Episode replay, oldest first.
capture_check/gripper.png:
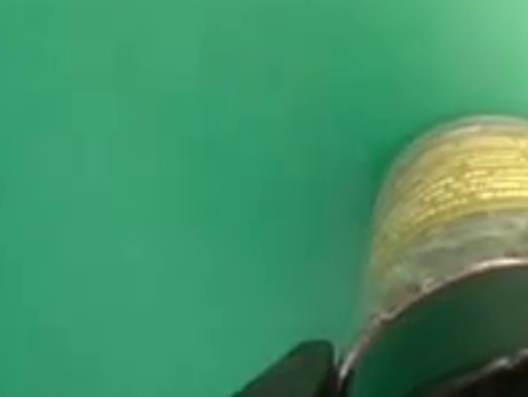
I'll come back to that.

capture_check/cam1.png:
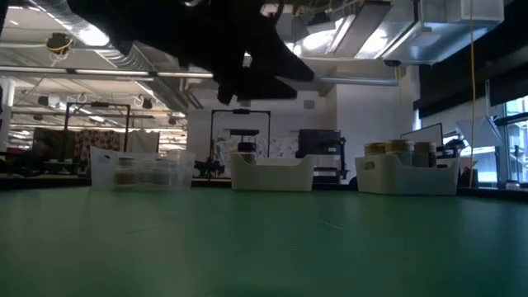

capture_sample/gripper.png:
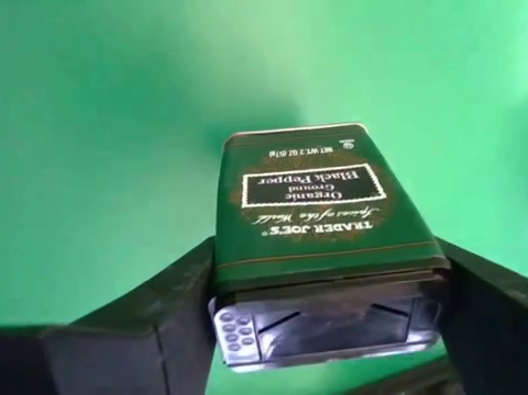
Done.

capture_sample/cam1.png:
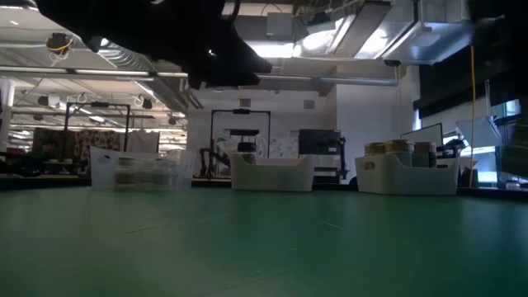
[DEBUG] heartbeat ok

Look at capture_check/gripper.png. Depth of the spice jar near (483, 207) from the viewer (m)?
Around 0.112 meters

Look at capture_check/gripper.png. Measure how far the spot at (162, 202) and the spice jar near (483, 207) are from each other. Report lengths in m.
Around 0.086 meters

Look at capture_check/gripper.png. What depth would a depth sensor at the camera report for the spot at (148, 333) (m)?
Around 0.191 meters

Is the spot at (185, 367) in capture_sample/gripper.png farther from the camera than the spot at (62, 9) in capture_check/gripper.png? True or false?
False

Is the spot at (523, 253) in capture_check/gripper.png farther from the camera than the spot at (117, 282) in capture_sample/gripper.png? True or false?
False

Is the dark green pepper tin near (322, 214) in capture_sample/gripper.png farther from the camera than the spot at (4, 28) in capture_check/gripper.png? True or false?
False

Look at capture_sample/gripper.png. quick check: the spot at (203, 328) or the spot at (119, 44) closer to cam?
The spot at (203, 328)

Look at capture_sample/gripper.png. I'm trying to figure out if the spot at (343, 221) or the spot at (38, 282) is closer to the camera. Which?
The spot at (343, 221)

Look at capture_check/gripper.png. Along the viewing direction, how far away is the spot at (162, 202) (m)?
Around 0.184 meters

